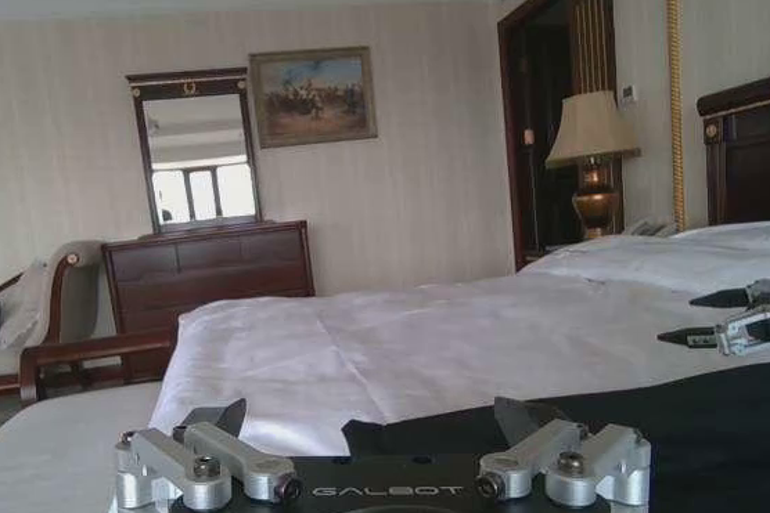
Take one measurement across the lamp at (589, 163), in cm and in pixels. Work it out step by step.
Physical size ~ 57.5 cm
Edge pixels: (576, 212), (610, 92)
Size in the image = sqrt((610 - 576)**2 + (212 - 92)**2) = 125 px
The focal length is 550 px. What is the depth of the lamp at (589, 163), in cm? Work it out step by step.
Distance = focal length * physical size / size in the image = 550 * 57.5 / 125 = 253.0 cm
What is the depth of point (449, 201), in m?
3.907
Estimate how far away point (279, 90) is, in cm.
359.2
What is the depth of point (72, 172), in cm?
340.6
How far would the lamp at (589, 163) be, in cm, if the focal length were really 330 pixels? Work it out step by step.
Distance = focal length * physical size / size in the image = 330 * 57.5 / 125 = 151.8 cm
